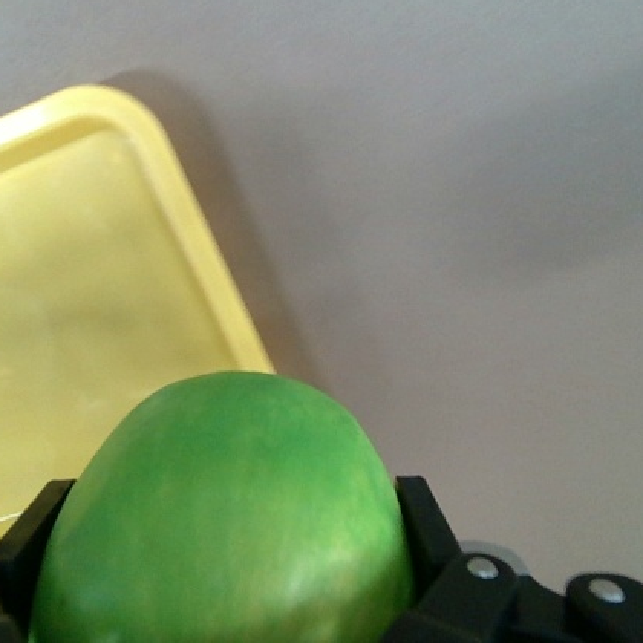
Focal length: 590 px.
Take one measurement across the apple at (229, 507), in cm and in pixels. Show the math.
Actual span ≈ 7.2 cm
Edge pixels: (63, 507), (398, 507)
Span in the image = 398 - 63 = 335 px
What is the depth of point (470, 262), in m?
0.326
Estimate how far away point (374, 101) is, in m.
0.293
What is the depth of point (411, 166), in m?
0.306
